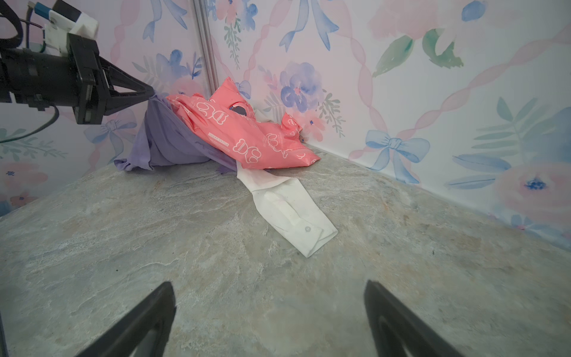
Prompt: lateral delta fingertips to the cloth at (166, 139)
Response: Left by 224 millimeters.

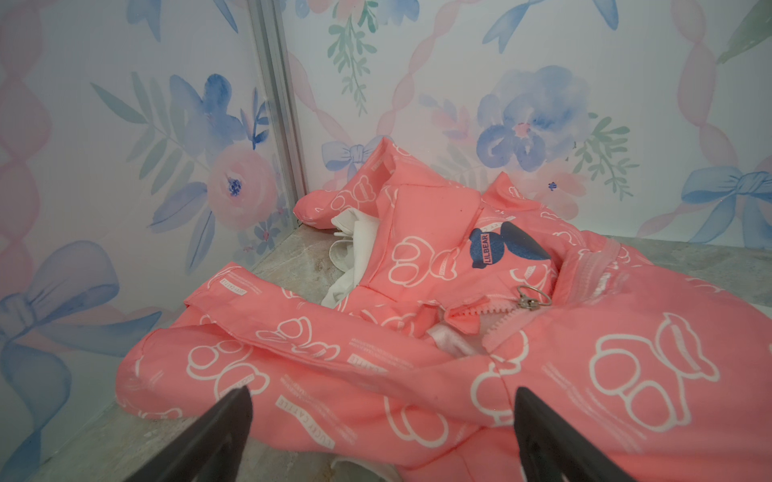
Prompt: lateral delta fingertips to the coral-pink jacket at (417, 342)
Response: Right by 22 millimeters.

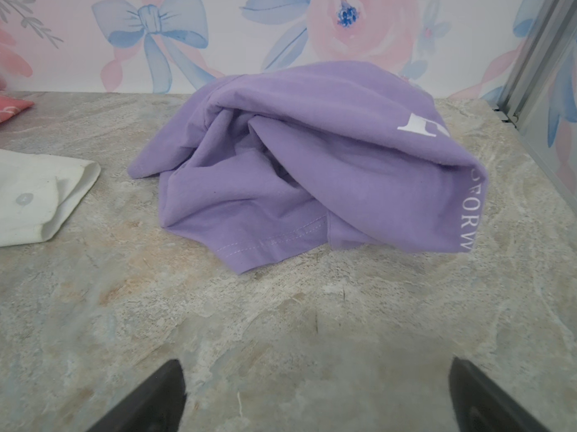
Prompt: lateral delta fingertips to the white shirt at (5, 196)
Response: Left by 272 millimeters.

